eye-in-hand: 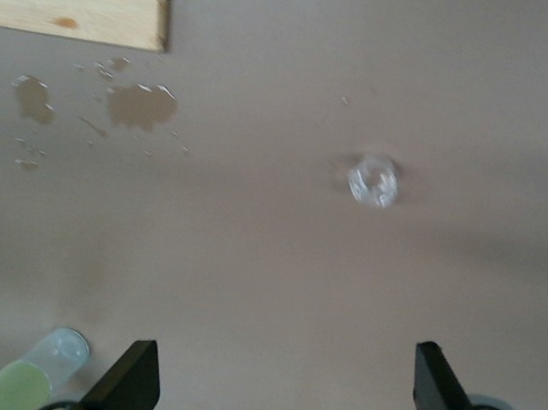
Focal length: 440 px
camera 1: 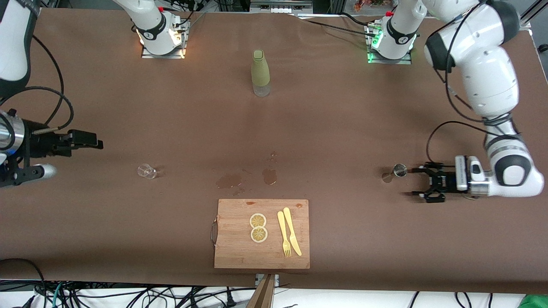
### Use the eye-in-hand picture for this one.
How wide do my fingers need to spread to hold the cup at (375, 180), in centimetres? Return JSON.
{"value_cm": 5.8}

